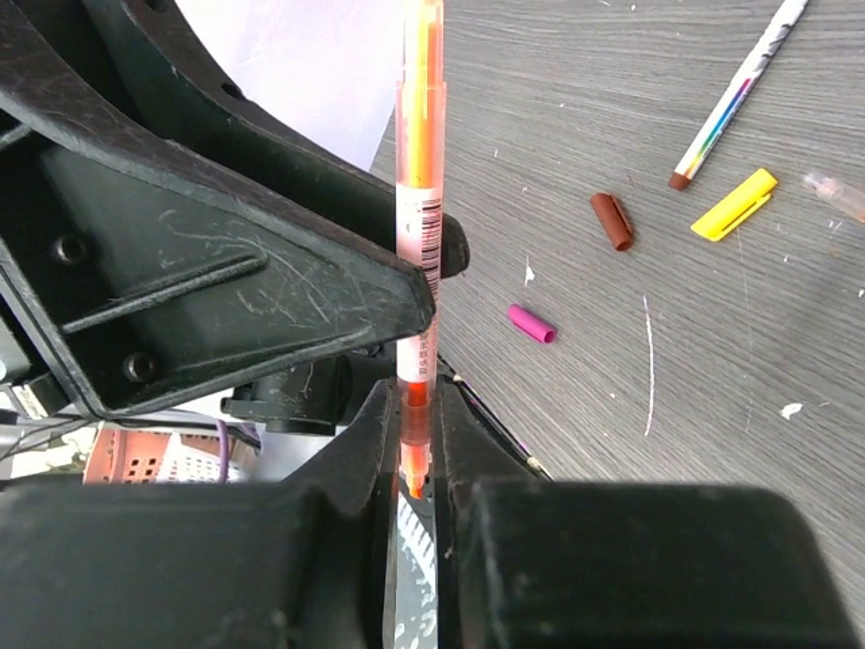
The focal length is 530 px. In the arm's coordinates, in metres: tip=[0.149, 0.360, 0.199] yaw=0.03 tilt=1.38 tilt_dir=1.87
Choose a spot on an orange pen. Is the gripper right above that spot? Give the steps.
Orange pen: at (422, 88)
Spot straight below the gripper: (417, 394)
Offset right in the image ≈ 0.056 m
Offset up in the image ≈ 0.041 m
Image right, in the arm's axes = (cos(yaw), sin(yaw)) = (cos(0.03), sin(0.03)) = (1.000, 0.030)
Image up, in the arm's axes = (-sin(yaw), cos(yaw)) = (-0.030, 1.000)
Move = offset right × image right + offset up × image up = 0.056 × (1.000, 0.030) + 0.041 × (-0.030, 1.000) = (0.055, 0.043) m
New position = tip + move = (0.149, 0.360) + (0.055, 0.043) = (0.204, 0.403) m
Length of the move = √(0.055² + 0.043²) = 0.070 m
Lined up (within 0.02 m)? 0.070 ≥ 0.02, so no
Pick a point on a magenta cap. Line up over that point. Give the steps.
Magenta cap: at (527, 321)
Spot straight below the gripper: (417, 394)
Offset right in the image ≈ -0.111 m, after correcting for the viewing angle (in raw pixels, the point is right of the landing spot)
Offset up in the image ≈ 0.100 m
Image right, in the arm's axes = (cos(yaw), sin(yaw)) = (cos(0.03), sin(0.03)) = (1.000, 0.030)
Image up, in the arm's axes = (-sin(yaw), cos(yaw)) = (-0.030, 1.000)
Move = offset right × image right + offset up × image up = -0.111 × (1.000, 0.030) + 0.100 × (-0.030, 1.000) = (-0.114, 0.097) m
New position = tip + move = (0.149, 0.360) + (-0.114, 0.097) = (0.035, 0.457) m
Length of the move = √((-0.114)² + 0.097²) = 0.150 m
Lined up before moving (within 0.02 m)? 0.150 ≥ 0.02, so no
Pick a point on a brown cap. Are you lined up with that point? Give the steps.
Brown cap: at (604, 203)
Spot straight below the gripper: (417, 394)
Offset right in the image ≈ -0.039 m, after correcting for the viewing angle (in raw pixels, the point is right of the landing spot)
Offset up in the image ≈ 0.154 m
Image right, in the arm's axes = (cos(yaw), sin(yaw)) = (cos(0.03), sin(0.03)) = (1.000, 0.030)
Image up, in the arm's axes = (-sin(yaw), cos(yaw)) = (-0.030, 1.000)
Move = offset right × image right + offset up × image up = -0.039 × (1.000, 0.030) + 0.154 × (-0.030, 1.000) = (-0.044, 0.153) m
New position = tip + move = (0.149, 0.360) + (-0.044, 0.153) = (0.105, 0.513) m
Length of the move = √((-0.044)² + 0.153²) = 0.159 m
Lined up (within 0.02 m)? 0.159 ≥ 0.02, so no
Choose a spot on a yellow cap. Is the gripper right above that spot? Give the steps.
Yellow cap: at (746, 199)
Spot straight below the gripper: (417, 394)
Offset right in the image ≈ 0.037 m
Offset up in the image ≈ 0.117 m
Image right, in the arm's axes = (cos(yaw), sin(yaw)) = (cos(0.03), sin(0.03)) = (1.000, 0.030)
Image up, in the arm's axes = (-sin(yaw), cos(yaw)) = (-0.030, 1.000)
Move = offset right × image right + offset up × image up = 0.037 × (1.000, 0.030) + 0.117 × (-0.030, 1.000) = (0.033, 0.118) m
New position = tip + move = (0.149, 0.360) + (0.033, 0.118) = (0.182, 0.478) m
Length of the move = √(0.033² + 0.118²) = 0.123 m
Lined up (within 0.02 m)? 0.123 ≥ 0.02, so no
